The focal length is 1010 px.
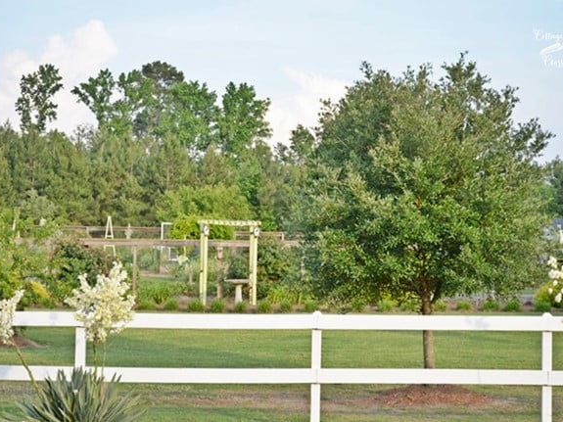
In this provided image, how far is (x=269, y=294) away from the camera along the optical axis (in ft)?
93.2

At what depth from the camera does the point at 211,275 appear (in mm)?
31466

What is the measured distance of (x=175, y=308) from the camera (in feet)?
84.6

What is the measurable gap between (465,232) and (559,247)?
2056 millimetres

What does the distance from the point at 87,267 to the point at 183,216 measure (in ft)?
41.8

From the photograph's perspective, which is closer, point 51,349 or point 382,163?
point 382,163

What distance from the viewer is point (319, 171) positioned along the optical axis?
13581 mm

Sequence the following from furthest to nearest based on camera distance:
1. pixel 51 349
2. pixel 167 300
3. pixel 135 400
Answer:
pixel 167 300, pixel 51 349, pixel 135 400

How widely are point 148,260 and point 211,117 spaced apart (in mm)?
33457

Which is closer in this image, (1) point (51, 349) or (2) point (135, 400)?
(2) point (135, 400)

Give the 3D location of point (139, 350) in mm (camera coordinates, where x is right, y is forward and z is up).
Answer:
(-2547, 18064, -2494)

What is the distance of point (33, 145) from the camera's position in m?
51.2

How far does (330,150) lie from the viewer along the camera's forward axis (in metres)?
14.6

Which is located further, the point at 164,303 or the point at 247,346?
the point at 164,303

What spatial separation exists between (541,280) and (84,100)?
62.8m

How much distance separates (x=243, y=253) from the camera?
31.0 m

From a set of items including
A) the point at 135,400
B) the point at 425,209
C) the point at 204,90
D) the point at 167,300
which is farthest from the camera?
the point at 204,90

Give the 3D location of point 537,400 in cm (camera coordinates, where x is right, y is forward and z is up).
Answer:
(329, 1288, -244)

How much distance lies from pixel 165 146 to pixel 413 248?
134ft

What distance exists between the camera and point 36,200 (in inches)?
1840

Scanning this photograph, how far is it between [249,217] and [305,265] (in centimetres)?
3199

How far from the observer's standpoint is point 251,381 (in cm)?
964

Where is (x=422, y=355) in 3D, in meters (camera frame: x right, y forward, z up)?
(2.51, 17.89, -2.58)
